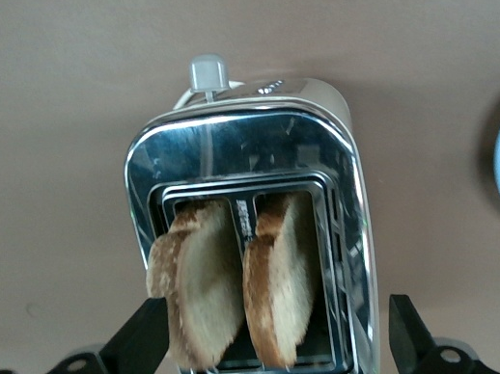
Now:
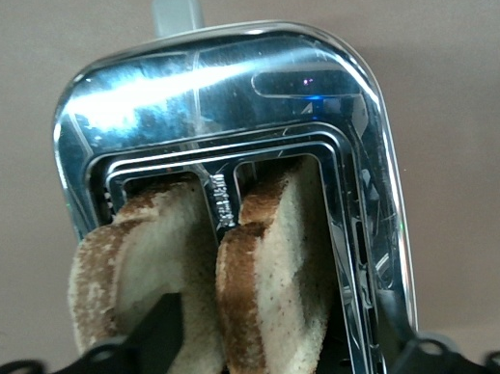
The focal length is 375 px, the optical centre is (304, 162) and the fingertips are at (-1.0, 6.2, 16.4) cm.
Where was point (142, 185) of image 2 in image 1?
[185, 203]
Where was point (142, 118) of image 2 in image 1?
[191, 161]
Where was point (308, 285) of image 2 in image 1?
[300, 276]
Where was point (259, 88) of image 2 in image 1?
[273, 146]
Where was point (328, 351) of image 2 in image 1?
[313, 325]
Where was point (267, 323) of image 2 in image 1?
[275, 302]
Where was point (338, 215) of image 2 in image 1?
[323, 230]
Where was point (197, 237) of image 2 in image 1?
[221, 240]
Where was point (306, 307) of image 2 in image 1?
[299, 292]
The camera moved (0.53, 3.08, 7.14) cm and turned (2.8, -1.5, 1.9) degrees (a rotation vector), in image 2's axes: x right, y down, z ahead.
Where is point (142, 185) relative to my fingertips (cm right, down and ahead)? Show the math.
Same point in image 1: (185, 203)
Lens distortion: small
With the camera's turn undone = (185, 203) rotated by (-2.8, 1.5, -1.9) degrees = (197, 225)
Shift in x = 197 - 142 = 55 px
Pixels from centre = 197 - 304 = -107 px
Depth = (focal length * move right - pixels from centre * move ahead) / shift = (375 * 0.53 - (-107) * 7.14) / 55 = (198.75 - (-763.98)) / 55 = 962.73 / 55 = 17.5 cm
Right of the camera = (x - centre x) * depth / focal length = (142 - 304) * 17.5 / 375 = -7.6 cm
Down from the camera = (y - centre y) * depth / focal length = (185 - 162) * 17.5 / 375 = 1.1 cm
Offset = (right, down, depth) - fingertips = (-7.6, 1.1, 17.5) - (-1.0, 6.2, 16.4) = (-6.6, -5.1, 1.1) cm
Is that point where the fingertips would close? no
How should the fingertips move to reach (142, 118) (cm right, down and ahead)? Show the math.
Same point in image 1: (191, 161)
Lens distortion: small
With the camera's turn undone = (191, 161) rotated by (-2.8, 1.5, -1.9) degrees = (202, 183)
Shift in y = 183 - 118 = 65 px
Pixels from centre = 183 - 162 = 21 px
Depth = (focal length * move down - pixels from centre * move ahead) / shift = (375 * 3.08 - 21 * 7.14) / 65 = (1155 - 149.94) / 65 = 1005.06 / 65 = 15.5 cm
Right of the camera = (x - centre x) * depth / focal length = (142 - 304) * 15.5 / 375 = -6.7 cm
Down from the camera = (y - centre y) * depth / focal length = (118 - 162) * 15.5 / 375 = -1.8 cm
Offset = (right, down, depth) - fingertips = (-6.7, -1.8, 15.5) - (-1.0, 6.2, 16.4) = (-5.7, -8.0, -0.9) cm
Is that point where the fingertips would close? no
